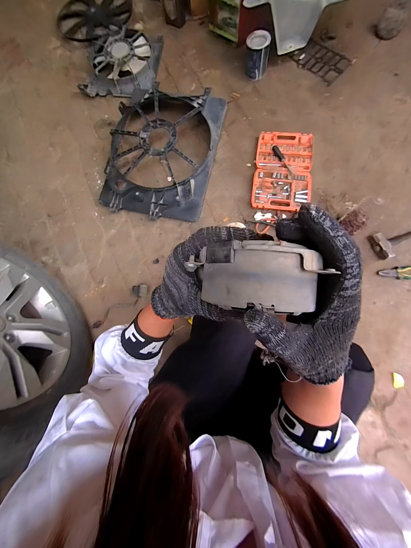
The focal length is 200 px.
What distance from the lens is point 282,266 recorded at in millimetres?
145

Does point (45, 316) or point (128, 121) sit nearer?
point (45, 316)

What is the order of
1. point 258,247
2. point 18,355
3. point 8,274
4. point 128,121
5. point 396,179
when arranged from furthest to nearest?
1. point 128,121
2. point 396,179
3. point 8,274
4. point 18,355
5. point 258,247

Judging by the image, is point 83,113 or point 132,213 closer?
point 132,213

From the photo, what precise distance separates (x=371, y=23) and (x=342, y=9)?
6.36 inches

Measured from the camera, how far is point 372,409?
75.9 centimetres

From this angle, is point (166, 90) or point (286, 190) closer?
point (286, 190)

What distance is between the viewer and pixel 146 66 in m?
1.014

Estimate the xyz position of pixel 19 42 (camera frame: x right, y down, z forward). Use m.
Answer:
(-1.070, -1.331, 1.160)

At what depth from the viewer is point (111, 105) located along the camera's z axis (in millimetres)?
1058

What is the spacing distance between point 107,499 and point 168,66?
1571mm

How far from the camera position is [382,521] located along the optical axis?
7.41 inches

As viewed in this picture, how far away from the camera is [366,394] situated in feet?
1.165

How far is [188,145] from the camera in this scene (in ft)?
3.261

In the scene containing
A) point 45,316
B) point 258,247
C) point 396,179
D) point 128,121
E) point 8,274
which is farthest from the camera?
point 128,121

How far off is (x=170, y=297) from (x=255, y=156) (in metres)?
0.944

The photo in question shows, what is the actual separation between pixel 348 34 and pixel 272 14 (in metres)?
0.475

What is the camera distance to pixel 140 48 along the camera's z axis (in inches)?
39.73

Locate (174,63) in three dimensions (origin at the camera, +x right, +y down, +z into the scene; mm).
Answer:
(-166, -1118, 1069)

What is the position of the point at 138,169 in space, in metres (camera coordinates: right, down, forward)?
(-0.325, -0.504, 0.973)

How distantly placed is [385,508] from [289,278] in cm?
27.0

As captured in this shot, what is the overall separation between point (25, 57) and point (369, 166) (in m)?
1.919

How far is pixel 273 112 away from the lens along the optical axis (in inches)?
38.07
